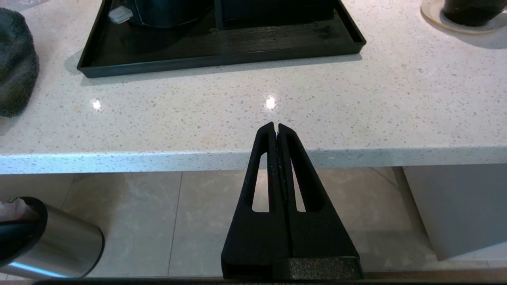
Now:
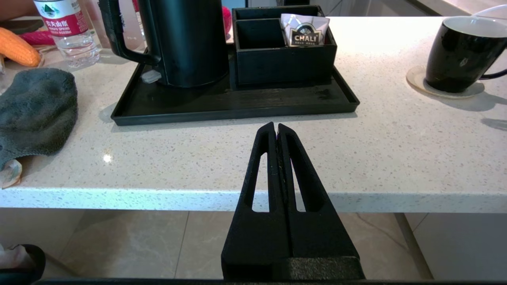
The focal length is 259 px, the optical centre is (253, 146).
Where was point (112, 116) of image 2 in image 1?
[79, 67]
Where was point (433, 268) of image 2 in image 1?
[419, 203]
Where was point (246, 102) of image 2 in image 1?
[235, 44]
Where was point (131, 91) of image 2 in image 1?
[99, 35]
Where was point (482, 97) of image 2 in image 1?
[505, 31]
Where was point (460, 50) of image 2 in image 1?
out of view
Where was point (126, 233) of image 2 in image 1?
[124, 180]
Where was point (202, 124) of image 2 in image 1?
[185, 73]
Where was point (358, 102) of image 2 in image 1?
[364, 41]
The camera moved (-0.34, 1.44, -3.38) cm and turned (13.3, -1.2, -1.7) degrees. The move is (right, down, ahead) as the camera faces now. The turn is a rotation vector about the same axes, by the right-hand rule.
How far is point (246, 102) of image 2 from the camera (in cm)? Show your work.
In image 1: (235, 44)
Lens distortion: small
Without the rotation = (235, 44) rotated by (-13.3, 1.2, 1.7) degrees = (243, 108)
Shift in y = 108 - 102 = 6 px, too small to triangulate
Depth by eye ≈ 40.9 cm
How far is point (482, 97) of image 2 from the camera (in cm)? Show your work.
In image 1: (505, 31)
Lens distortion: small
Without the rotation = (505, 31) rotated by (-13.3, 1.2, 1.7) degrees = (500, 103)
Shift in x = 500 - 482 = 18 px
Pixels from centre = 500 - 253 = 247 px
Depth = (focal length · move right - pixels from centre · move ahead) / shift = (259 · (-0.34) - 247 · (-3.38)) / 18 = (-88.06 - (-834.86)) / 18 = 746.8 / 18 = 41.5 cm
